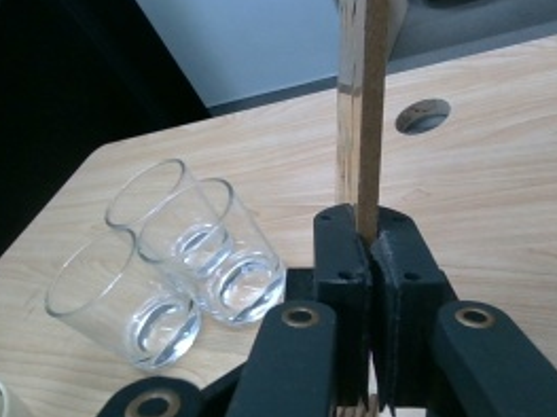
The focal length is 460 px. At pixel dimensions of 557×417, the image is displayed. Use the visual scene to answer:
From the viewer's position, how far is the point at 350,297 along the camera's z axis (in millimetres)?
78

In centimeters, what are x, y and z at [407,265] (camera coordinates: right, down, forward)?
(2.3, 1.0, 8.1)

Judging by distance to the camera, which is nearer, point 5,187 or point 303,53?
point 5,187

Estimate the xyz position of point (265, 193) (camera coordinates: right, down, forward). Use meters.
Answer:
(-0.011, -0.014, 0.434)

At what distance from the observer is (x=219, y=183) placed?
1.041 feet

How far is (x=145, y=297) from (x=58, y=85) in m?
1.499

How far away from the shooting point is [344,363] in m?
0.080

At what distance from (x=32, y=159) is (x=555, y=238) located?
1586 millimetres

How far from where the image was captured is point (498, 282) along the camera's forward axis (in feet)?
0.827

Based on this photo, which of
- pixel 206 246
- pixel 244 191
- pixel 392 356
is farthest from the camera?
pixel 244 191

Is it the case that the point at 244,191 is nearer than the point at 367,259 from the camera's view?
No

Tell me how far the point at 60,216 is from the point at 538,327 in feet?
1.933

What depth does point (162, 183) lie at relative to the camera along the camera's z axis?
386 millimetres

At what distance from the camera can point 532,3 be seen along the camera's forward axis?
149.3 centimetres

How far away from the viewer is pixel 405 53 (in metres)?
1.684

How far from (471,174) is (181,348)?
0.244 metres

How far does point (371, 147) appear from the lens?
0.086 m
